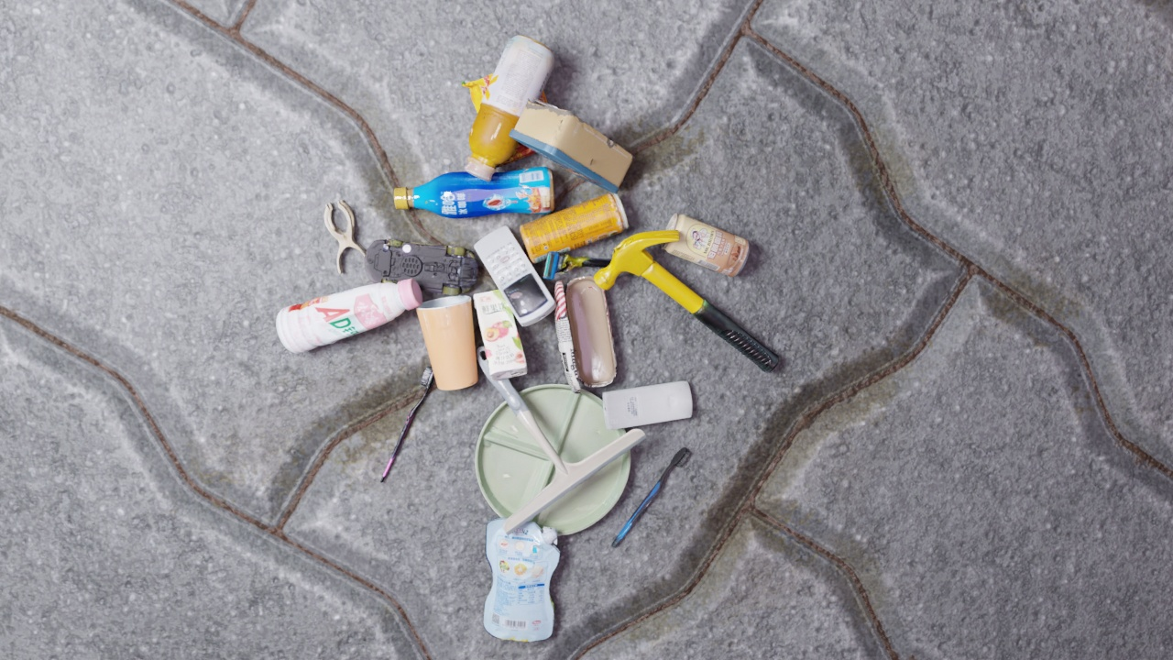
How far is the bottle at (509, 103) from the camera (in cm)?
110.9
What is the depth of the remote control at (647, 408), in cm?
123.3
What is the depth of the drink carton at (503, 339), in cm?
118.2
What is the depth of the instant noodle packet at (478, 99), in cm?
116.5
